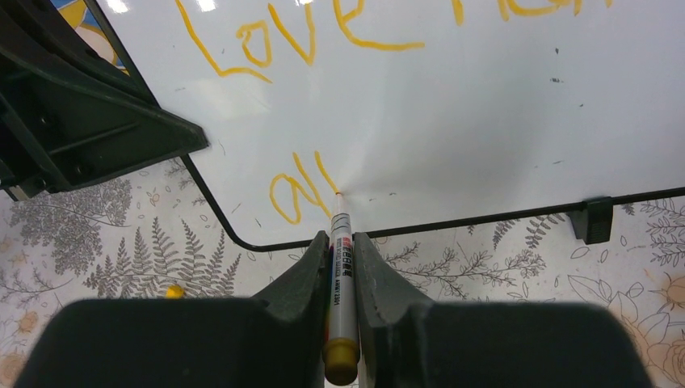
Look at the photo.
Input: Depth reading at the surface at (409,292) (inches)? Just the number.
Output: 3.4
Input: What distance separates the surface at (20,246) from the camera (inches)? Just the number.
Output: 13.5
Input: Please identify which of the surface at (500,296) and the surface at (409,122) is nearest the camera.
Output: surface at (409,122)
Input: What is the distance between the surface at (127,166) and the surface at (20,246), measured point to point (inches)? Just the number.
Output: 10.0
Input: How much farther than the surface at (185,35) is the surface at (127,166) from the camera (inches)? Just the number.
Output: 1.3
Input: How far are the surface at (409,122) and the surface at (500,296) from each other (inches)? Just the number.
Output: 5.1
